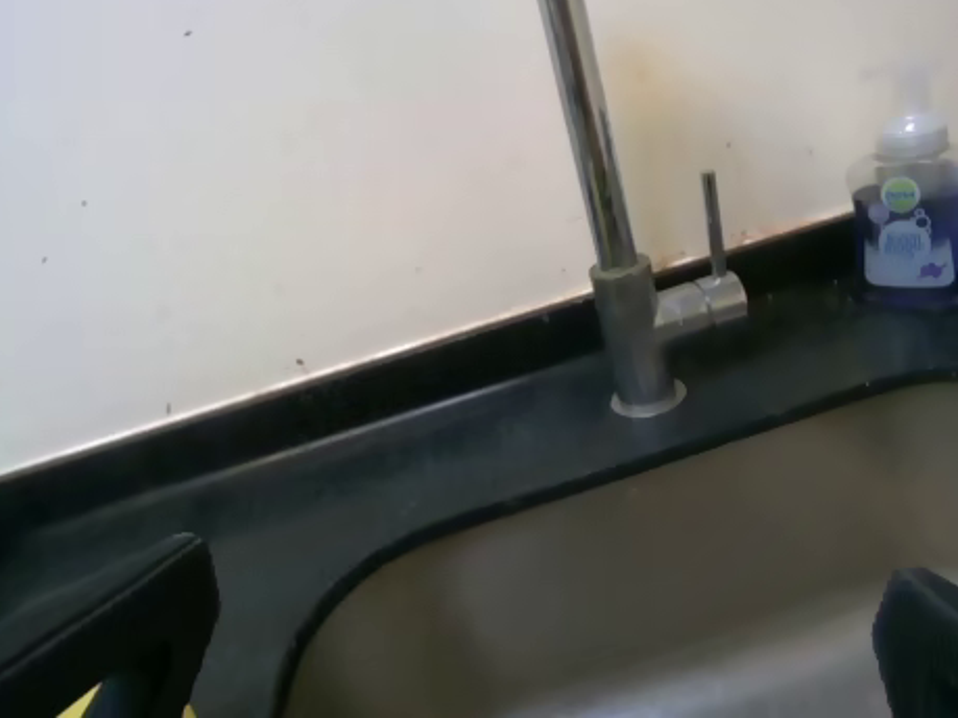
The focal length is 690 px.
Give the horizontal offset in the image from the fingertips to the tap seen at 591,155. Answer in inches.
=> 0.8 inches to the right
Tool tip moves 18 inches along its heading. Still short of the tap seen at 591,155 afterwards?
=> No
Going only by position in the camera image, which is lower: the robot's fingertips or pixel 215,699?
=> Pixel 215,699
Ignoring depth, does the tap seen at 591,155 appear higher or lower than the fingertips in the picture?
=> Higher
